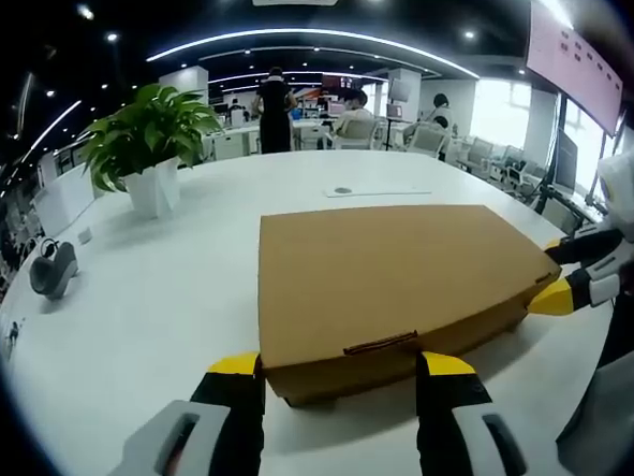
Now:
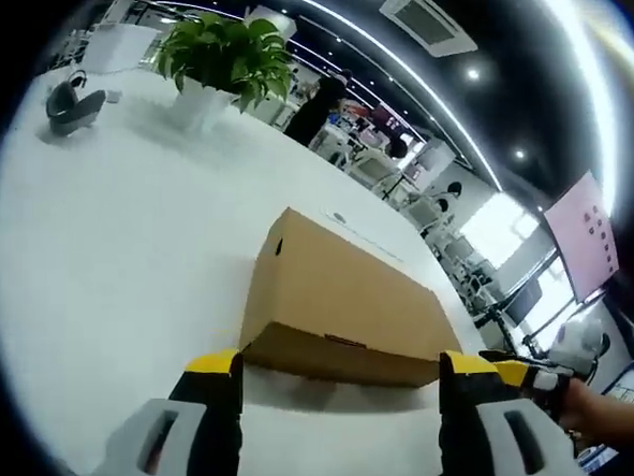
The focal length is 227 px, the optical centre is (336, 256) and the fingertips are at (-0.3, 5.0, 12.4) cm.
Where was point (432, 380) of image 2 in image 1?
[526, 313]
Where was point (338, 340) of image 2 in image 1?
[367, 347]
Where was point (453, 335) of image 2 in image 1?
[522, 239]
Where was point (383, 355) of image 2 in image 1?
[446, 328]
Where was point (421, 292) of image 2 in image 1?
[469, 212]
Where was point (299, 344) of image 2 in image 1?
[322, 373]
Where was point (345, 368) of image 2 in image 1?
[400, 365]
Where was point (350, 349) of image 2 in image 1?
[394, 347]
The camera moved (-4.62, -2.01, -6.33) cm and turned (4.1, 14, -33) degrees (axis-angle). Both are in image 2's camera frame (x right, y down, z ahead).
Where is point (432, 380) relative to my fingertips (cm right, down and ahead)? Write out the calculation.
Same point in image 1: (526, 313)
Lens distortion: too large to triangulate
Estimated depth ≈ 28.6 cm
Right of the camera ≈ 14.7 cm
Down from the camera ≈ 19.0 cm
From the fingertips = (right, down, depth) − fingertips = (14.7, 19.0, 28.6) − (-0.3, 5.0, 12.4) = (15.0, 14.0, 16.2) cm
Would closing now pinch that exact spot? no
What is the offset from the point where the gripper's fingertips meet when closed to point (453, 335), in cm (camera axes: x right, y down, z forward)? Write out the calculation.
Same point in image 1: (522, 239)
Lens distortion: too large to triangulate
Estimated depth ≈ 29.9 cm
Right of the camera ≈ 17.9 cm
Down from the camera ≈ 12.2 cm
From the fingertips = (right, down, depth) − fingertips = (17.9, 12.2, 29.9) − (-0.3, 5.0, 12.4) = (18.2, 7.2, 17.5) cm
Would closing now pinch that exact spot? no
